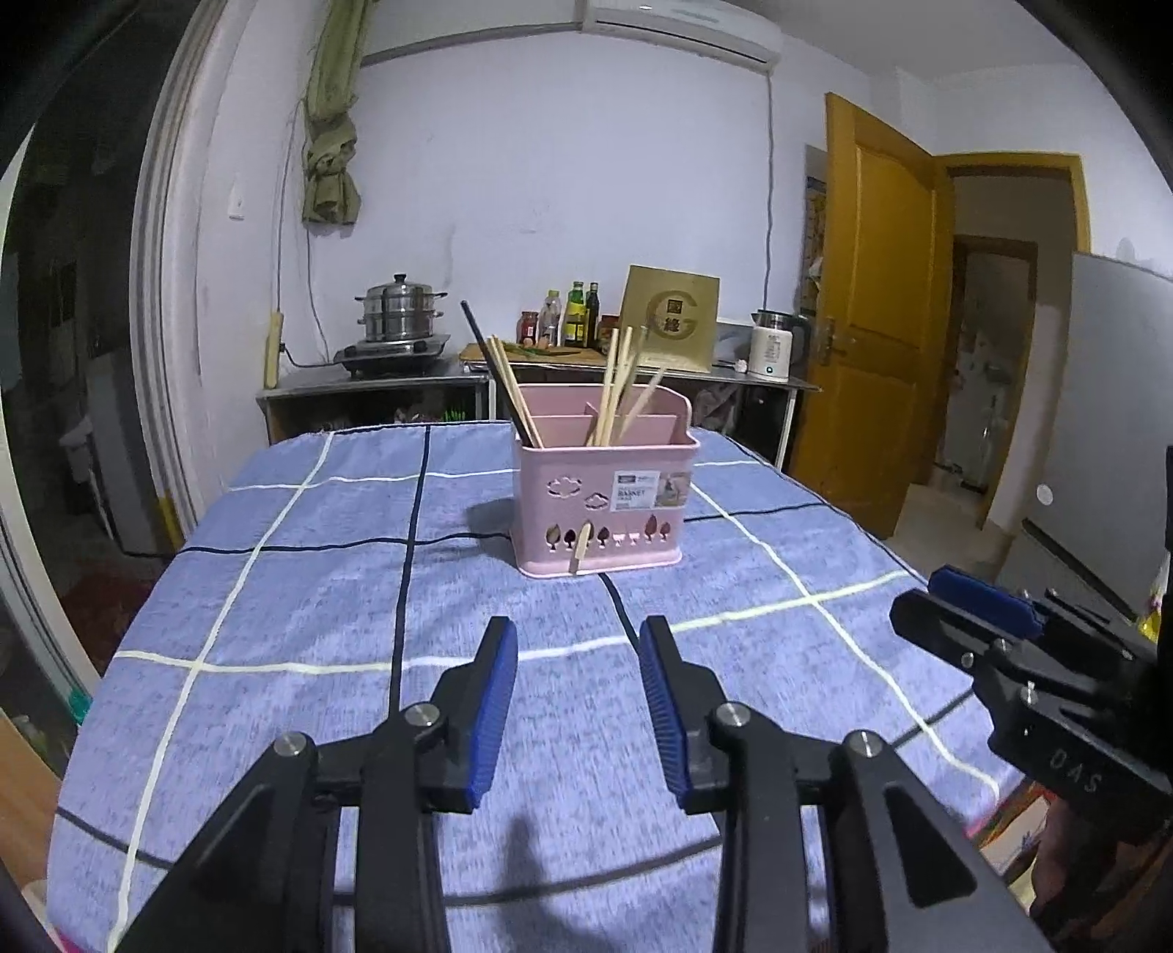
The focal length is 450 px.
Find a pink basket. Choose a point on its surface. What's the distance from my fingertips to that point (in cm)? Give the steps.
Where the fingertips would meet: at (581, 630), depth ≈ 13.1 cm
Pink basket: at (629, 487), depth ≈ 35.5 cm
Ahead = object depth − fingertip depth = 35.5 − 13.1 = 22.4 cm
Right of the fingertips ≈ 3.7 cm
Down from the fingertips ≈ -5.4 cm
Total distance = √(ahead² + right² + down²) = √(22.4² + 3.7² + (-5.4)²) = 23.3 cm
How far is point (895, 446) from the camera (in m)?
1.682
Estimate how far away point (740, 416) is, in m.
1.734
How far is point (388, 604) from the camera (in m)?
0.315
